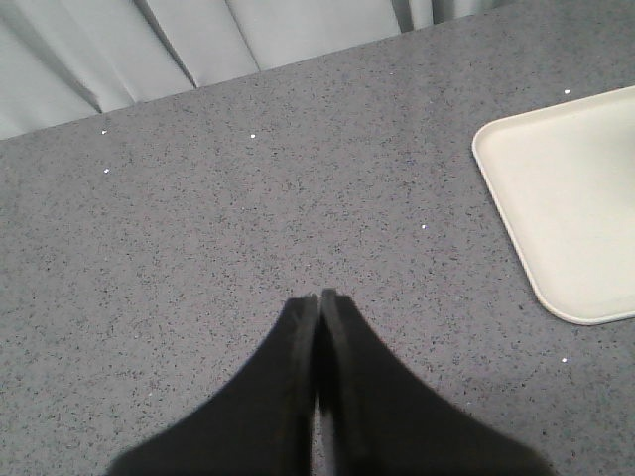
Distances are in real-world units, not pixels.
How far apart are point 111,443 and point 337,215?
275mm

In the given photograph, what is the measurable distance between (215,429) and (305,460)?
0.083 ft

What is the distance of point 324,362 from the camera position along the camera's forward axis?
104 millimetres

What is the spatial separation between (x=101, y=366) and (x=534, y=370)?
1.189ft

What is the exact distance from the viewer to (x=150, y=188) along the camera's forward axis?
0.563 m

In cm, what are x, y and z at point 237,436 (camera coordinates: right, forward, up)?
(-1.0, 6.2, -2.8)

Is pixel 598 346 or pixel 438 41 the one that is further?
pixel 438 41

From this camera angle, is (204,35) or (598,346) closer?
(598,346)

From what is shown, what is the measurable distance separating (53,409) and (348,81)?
0.459 m

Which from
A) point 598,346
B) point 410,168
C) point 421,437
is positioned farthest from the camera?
point 410,168

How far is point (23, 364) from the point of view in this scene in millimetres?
463

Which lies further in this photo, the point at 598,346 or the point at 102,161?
the point at 102,161

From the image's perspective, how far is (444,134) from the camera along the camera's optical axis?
1.671ft

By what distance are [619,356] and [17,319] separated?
539 mm

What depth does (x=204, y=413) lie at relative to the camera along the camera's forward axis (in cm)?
6.8

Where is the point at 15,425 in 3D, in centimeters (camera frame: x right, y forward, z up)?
(-26.4, 42.7, -18.3)

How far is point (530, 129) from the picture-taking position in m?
0.482

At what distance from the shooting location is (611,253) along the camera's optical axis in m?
0.392

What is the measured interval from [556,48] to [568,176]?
185 millimetres

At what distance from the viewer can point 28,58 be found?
0.600m

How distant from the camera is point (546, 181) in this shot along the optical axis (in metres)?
0.445

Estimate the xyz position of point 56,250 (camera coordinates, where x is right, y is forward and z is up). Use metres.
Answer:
(-0.289, 0.541, -0.038)

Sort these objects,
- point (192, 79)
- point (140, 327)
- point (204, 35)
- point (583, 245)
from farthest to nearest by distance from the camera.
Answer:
point (192, 79), point (204, 35), point (140, 327), point (583, 245)
